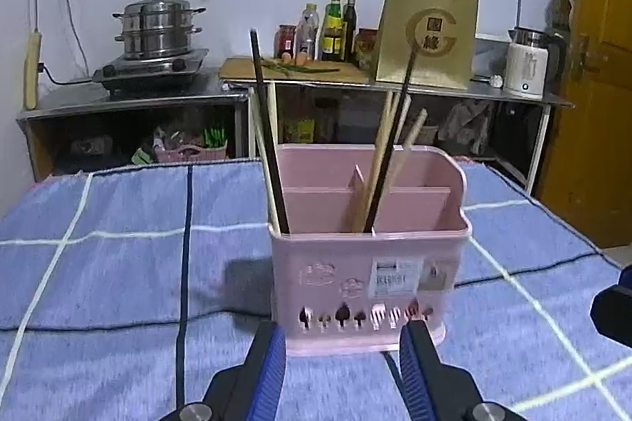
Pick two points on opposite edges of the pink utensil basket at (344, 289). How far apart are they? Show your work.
Actual span ≈ 13.7 cm
Edge pixels: (272, 249), (462, 249)
Span in the image = 462 − 272 = 190 px
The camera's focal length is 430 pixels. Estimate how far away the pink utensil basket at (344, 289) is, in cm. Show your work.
Depth = focal length × actual span ÷ span in the image = 430 × 13.7 ÷ 190 = 31.0 cm
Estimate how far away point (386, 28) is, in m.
1.17
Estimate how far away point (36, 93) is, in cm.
101.5
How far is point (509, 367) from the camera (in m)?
0.32
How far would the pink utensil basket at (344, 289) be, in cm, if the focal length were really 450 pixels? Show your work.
Depth = focal length × actual span ÷ span in the image = 450 × 13.7 ÷ 190 = 32.4 cm
